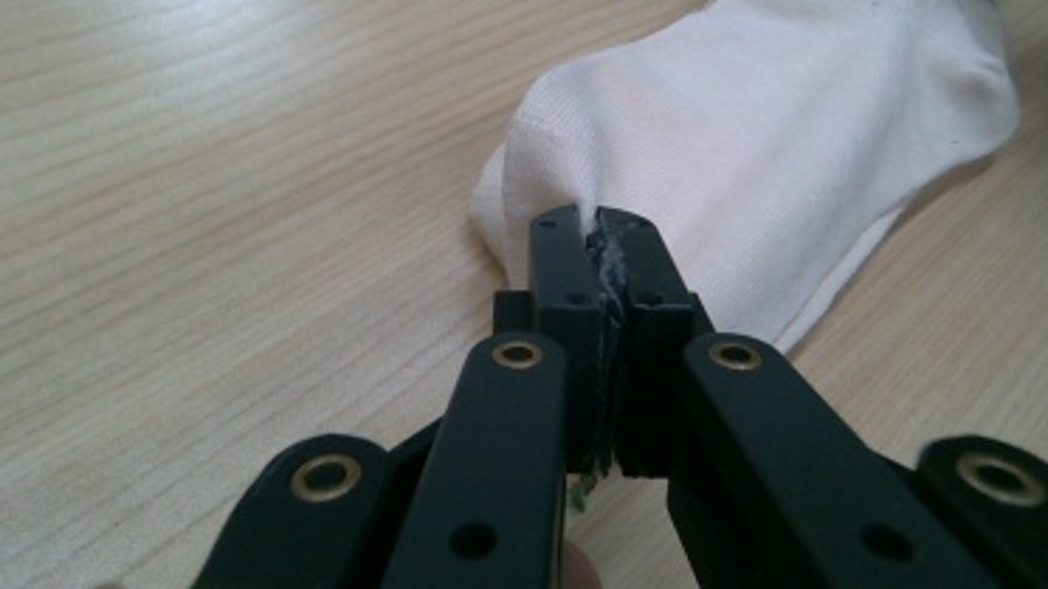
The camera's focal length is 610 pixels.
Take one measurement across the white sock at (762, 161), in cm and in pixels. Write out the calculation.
True size ≈ 8.3 cm
Opposite edges: (685, 20), (835, 295)
Size in the image = √((835 − 685)² + (295 − 20)²) = 313 px
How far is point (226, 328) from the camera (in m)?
0.12
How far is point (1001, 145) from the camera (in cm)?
19.0
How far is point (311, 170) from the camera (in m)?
0.14
